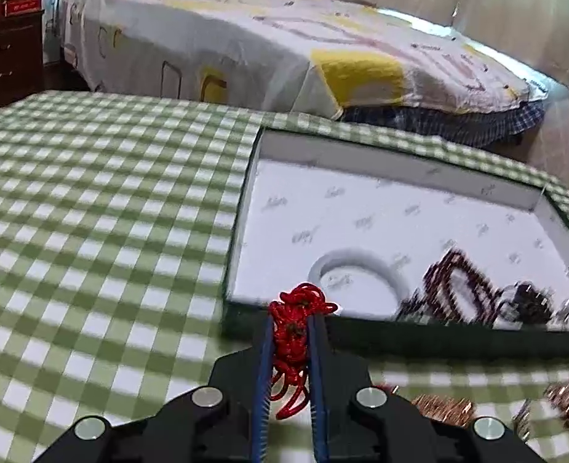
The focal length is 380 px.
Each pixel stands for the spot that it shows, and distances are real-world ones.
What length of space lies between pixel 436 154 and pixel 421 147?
2.4cm

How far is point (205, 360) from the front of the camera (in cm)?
19.3

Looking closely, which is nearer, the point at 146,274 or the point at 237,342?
the point at 237,342

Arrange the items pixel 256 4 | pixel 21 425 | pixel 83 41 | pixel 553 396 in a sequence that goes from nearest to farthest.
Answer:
pixel 21 425 → pixel 553 396 → pixel 256 4 → pixel 83 41

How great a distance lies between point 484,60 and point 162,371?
1597 millimetres

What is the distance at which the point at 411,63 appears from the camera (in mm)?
673

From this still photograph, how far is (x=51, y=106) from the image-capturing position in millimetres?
440

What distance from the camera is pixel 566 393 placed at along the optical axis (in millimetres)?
191

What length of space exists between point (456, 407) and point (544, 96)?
5.637 feet

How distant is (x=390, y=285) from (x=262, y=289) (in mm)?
91

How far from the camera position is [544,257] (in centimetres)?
32.0

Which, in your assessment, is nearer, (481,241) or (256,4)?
(481,241)

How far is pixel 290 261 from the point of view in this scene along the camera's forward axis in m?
0.26

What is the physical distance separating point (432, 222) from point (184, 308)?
0.760 feet

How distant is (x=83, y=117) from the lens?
38.5 cm

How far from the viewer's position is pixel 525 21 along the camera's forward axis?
4.039 feet

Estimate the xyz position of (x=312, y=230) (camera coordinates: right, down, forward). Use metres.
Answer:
(0.021, -0.001, 0.293)

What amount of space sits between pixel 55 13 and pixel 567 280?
2453 mm

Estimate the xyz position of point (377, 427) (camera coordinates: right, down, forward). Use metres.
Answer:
(0.018, 0.039, 0.066)

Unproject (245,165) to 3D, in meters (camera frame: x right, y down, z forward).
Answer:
(-0.037, -0.063, 0.357)

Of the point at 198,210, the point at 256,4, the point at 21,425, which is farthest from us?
the point at 256,4

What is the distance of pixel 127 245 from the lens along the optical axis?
249mm

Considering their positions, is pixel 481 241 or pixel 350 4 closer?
pixel 481 241
